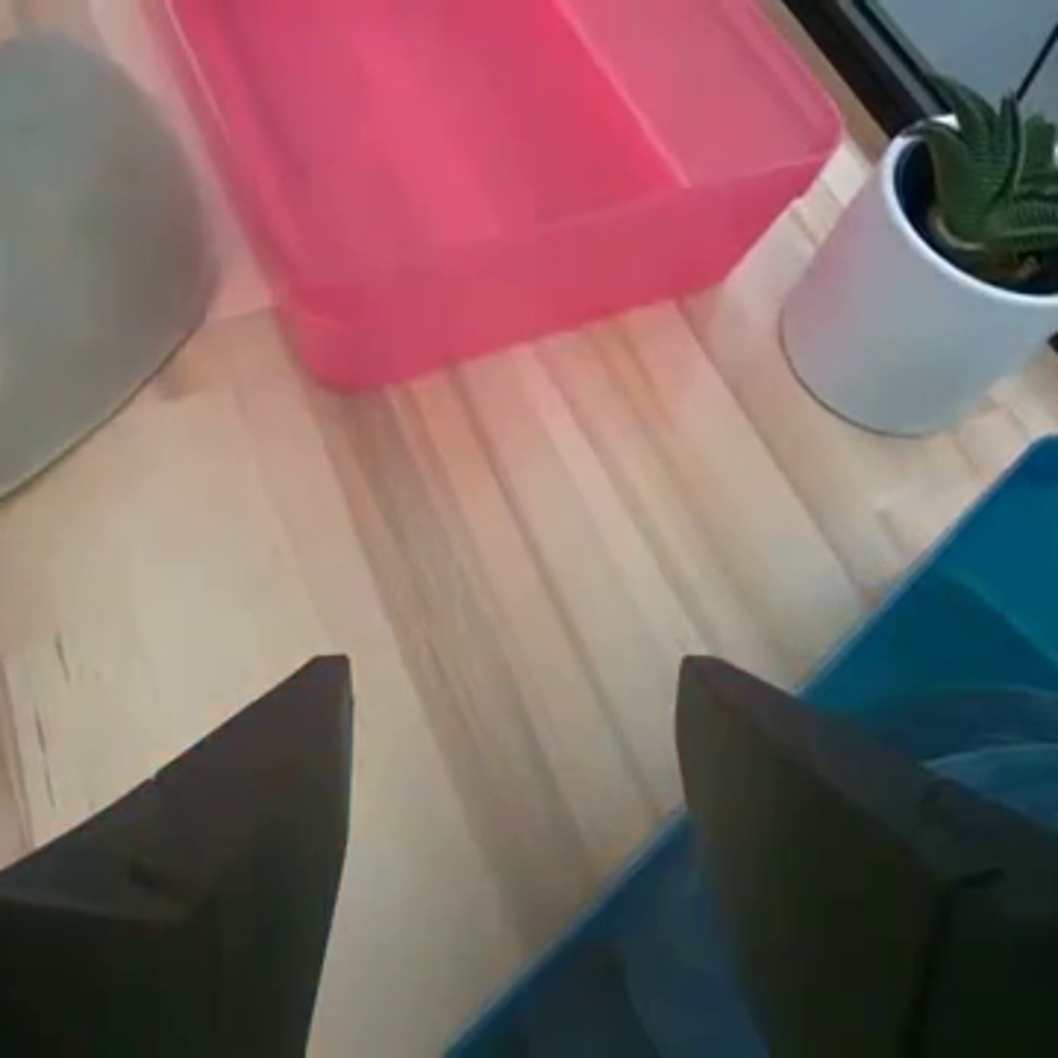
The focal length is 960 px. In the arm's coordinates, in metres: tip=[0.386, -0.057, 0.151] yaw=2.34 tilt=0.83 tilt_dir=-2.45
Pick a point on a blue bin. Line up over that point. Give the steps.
Blue bin: at (1056, 677)
Spot straight below the gripper: (423, 883)
Offset right in the picture ≈ 0.198 m
Offset up in the picture ≈ 0.063 m
Picture right, in the arm's axes = (cos(yaw), sin(yaw)) = (cos(2.34), sin(2.34)) = (-0.696, 0.718)
Picture up, in the arm's axes = (-sin(yaw), cos(yaw)) = (-0.718, -0.696)
Move = offset right · picture right + offset up · picture up = 0.198 · (-0.696, 0.718) + 0.063 · (-0.718, -0.696) = (-0.183, 0.098) m
Goal = tip + move = (0.386, -0.057) + (-0.183, 0.098) = (0.203, 0.041) m
Length of the move = √((-0.183)² + 0.098²) = 0.208 m
Already lined up (within 0.02 m)? 0.208 ≥ 0.02, so no
